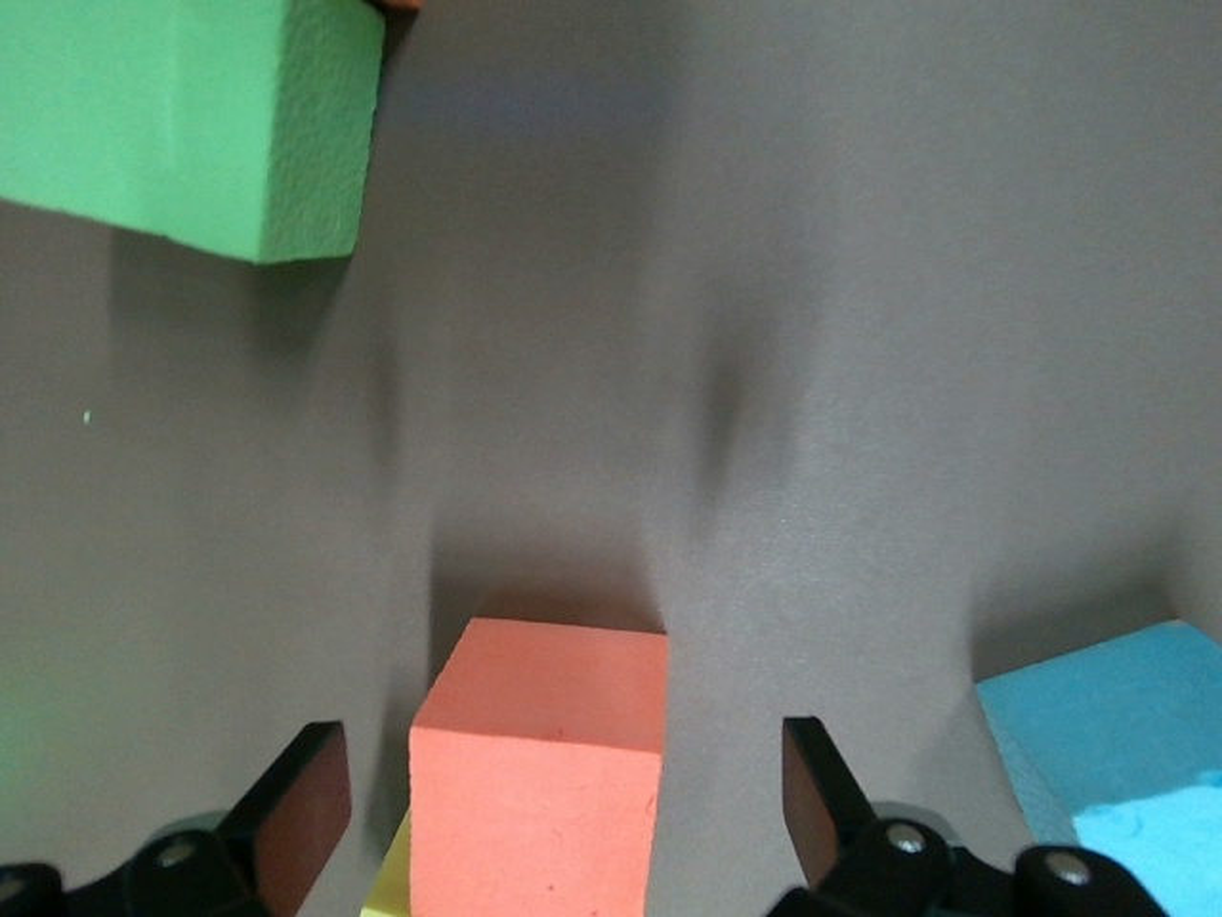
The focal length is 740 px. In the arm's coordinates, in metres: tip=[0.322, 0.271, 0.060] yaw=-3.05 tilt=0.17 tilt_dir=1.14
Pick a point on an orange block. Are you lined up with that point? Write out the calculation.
Orange block: pixel (541, 725)
Where the gripper would land: (595, 602)
Error right in the image ≈ -0.009 m
Error up in the image ≈ -0.007 m
Image right, in the arm's axes = (cos(yaw), sin(yaw)) = (cos(-3.05), sin(-3.05)) = (-0.996, -0.091)
Image up, in the arm's axes = (-sin(yaw), cos(yaw)) = (0.091, -0.996)
Move = error right * image right + error up * image up = -0.009 * (-0.996, -0.091) + (-0.007) * (0.091, -0.996) = (0.008, 0.008) m
New position = tip + move = (0.322, 0.271) + (0.008, 0.008) = (0.330, 0.279) m
Length of the move = sqrt(0.008^2 + 0.008^2) = 0.011 m
Lined up (within 0.02 m)? 0.011 < 0.02, so yes
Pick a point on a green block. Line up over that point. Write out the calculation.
Green block: pixel (197, 123)
Where the gripper would land: (595, 602)
Error right in the image ≈ -0.071 m
Error up in the image ≈ 0.128 m
Image right, in the arm's axes = (cos(yaw), sin(yaw)) = (cos(-3.05), sin(-3.05)) = (-0.996, -0.091)
Image up, in the arm's axes = (-sin(yaw), cos(yaw)) = (0.091, -0.996)
Move = error right * image right + error up * image up = -0.071 * (-0.996, -0.091) + 0.128 * (0.091, -0.996) = (0.082, -0.121) m
New position = tip + move = (0.322, 0.271) + (0.082, -0.121) = (0.404, 0.150) m
Length of the move = sqrt(0.082^2 + (-0.121)^2) = 0.146 m
Already lined up (within 0.02 m)? 0.146 >= 0.02, so no
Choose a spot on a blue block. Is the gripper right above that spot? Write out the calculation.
Blue block: pixel (1110, 726)
Where the gripper would land: (595, 602)
Error right in the image ≈ 0.134 m
Error up in the image ≈ -0.014 m
Image right, in the arm's axes = (cos(yaw), sin(yaw)) = (cos(-3.05), sin(-3.05)) = (-0.996, -0.091)
Image up, in the arm's axes = (-sin(yaw), cos(yaw)) = (0.091, -0.996)
Move = error right * image right + error up * image up = 0.134 * (-0.996, -0.091) + (-0.014) * (0.091, -0.996) = (-0.135, 0.002) m
New position = tip + move = (0.322, 0.271) + (-0.135, 0.002) = (0.187, 0.273) m
Length of the move = sqrt((-0.135)^2 + 0.002^2) = 0.135 m
Lined up (within 0.02 m)? 0.135 >= 0.02, so no
